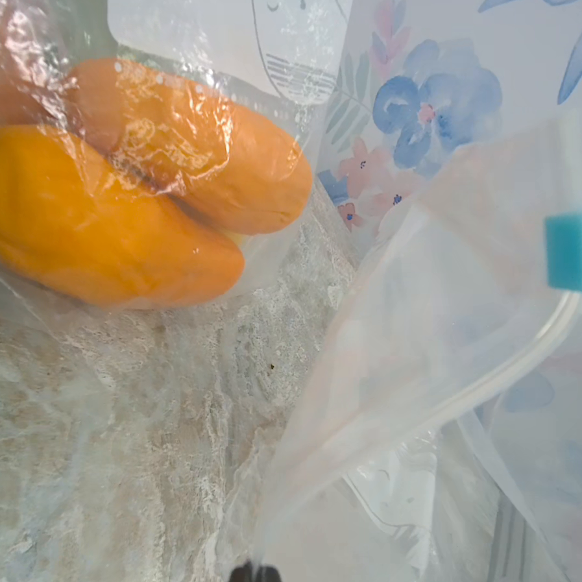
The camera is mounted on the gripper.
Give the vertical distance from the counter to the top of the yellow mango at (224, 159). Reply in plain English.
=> It reaches 11.9cm.
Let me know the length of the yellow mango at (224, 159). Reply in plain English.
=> I'd put the yellow mango at (224, 159) at 14.7cm.
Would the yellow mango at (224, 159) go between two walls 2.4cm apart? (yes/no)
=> no
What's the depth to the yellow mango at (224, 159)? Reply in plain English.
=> Approximately 22.1cm.
